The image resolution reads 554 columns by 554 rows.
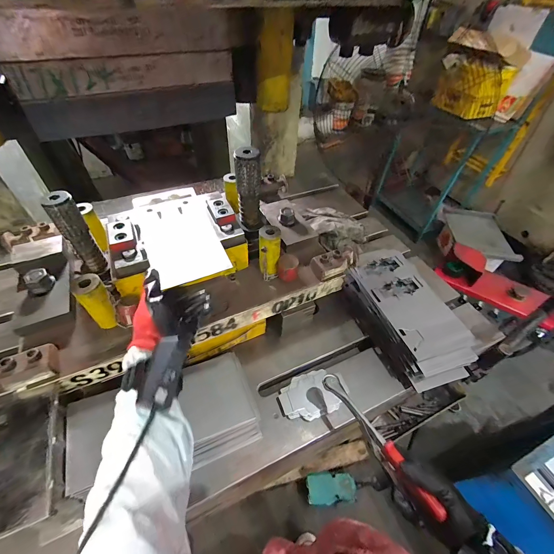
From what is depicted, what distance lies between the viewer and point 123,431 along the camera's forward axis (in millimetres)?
279

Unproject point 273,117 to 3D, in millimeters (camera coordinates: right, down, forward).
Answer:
(-12, -506, 899)

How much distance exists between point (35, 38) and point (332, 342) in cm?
60.9

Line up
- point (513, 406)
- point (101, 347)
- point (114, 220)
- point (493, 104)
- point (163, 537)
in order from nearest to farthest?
point (163, 537) → point (101, 347) → point (114, 220) → point (513, 406) → point (493, 104)

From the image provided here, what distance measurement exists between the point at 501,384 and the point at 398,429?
1.096 meters

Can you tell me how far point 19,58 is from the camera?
0.252 m

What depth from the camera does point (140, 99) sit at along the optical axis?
12.71 inches

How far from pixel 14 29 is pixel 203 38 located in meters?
0.163

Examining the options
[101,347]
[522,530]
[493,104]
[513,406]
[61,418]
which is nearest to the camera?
[61,418]

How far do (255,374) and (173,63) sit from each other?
20.42 inches

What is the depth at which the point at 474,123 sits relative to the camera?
2.022 m

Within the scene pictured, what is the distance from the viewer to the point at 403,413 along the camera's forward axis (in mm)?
783

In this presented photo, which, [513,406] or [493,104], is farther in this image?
[493,104]

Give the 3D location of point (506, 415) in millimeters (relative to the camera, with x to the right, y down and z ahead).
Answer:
(1232, 742, 1519)

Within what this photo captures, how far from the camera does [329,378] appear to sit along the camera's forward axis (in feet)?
1.562

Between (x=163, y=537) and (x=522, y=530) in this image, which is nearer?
(x=163, y=537)

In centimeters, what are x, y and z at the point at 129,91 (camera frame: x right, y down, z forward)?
(-16.0, -20.2, 30.8)

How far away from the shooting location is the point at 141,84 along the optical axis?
0.307 metres

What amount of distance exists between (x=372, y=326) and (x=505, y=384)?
133.0 cm

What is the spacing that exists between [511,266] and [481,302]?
1.640 metres

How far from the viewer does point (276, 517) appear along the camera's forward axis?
104.3 centimetres

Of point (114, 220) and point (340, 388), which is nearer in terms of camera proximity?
point (340, 388)

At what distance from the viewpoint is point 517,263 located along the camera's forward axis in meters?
2.235
